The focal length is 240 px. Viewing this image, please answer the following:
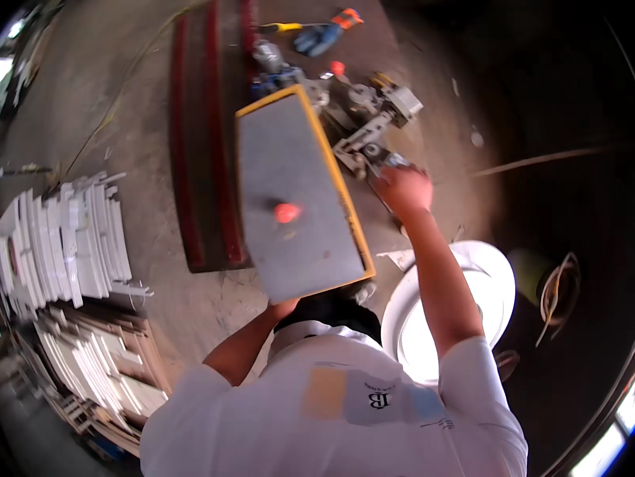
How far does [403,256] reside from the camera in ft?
2.044

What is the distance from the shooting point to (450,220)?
1380 mm

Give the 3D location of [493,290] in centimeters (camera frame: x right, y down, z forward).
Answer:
(53.5, 15.3, 58.3)

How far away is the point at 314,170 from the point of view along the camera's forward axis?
1.061 feet

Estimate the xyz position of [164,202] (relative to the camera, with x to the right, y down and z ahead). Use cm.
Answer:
(-106.2, -25.4, 144.2)

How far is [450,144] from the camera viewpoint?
1.281 meters

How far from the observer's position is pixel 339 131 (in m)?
0.538

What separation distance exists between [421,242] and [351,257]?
0.482ft

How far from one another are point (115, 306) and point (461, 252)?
2.500 meters

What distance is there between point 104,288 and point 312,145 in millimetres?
1554

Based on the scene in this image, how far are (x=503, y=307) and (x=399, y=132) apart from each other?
63.4cm

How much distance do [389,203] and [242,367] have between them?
0.457 m

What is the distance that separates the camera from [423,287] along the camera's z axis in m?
0.399

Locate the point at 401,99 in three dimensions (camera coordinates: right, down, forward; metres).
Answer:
(0.196, -0.318, 0.473)

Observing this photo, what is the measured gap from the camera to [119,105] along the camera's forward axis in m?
1.317

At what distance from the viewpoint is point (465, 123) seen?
1.212 metres

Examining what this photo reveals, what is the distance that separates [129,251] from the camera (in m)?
1.551

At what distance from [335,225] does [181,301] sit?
1.648 metres
